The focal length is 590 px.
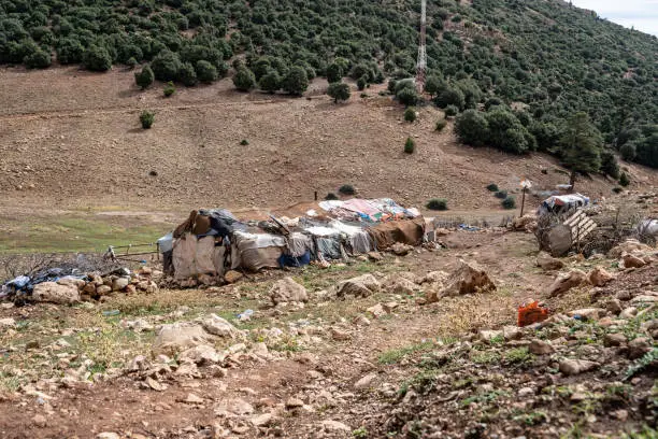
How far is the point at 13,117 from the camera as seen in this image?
4366 cm

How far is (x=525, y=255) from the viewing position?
17656mm

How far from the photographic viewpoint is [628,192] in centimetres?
4072

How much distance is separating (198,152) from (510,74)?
40.0 m

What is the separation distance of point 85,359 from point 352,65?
2182 inches

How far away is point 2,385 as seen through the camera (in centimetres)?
705

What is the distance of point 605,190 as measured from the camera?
135 ft

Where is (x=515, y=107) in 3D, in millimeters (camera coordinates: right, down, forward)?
(17974, -10826, 56438)

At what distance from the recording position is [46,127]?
140 feet

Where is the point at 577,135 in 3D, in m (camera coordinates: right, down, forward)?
(17.40, -5.90, 40.94)

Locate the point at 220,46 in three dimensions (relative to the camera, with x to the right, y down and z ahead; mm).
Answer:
(-10959, -17501, 59406)

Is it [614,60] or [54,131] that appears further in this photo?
[614,60]

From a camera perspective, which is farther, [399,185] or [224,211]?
[399,185]

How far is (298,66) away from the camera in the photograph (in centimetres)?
5328

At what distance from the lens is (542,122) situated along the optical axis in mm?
50062

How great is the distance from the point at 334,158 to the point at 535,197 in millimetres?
13785

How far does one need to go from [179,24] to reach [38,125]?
27098 mm

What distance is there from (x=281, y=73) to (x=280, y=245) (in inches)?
1555

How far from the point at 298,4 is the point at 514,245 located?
64.3 m

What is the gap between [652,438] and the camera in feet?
12.4

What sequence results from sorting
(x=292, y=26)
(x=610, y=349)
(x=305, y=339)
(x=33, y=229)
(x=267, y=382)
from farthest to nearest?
(x=292, y=26) > (x=33, y=229) > (x=305, y=339) > (x=267, y=382) > (x=610, y=349)

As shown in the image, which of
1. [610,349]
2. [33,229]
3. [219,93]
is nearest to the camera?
[610,349]

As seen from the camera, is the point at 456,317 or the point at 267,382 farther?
the point at 456,317
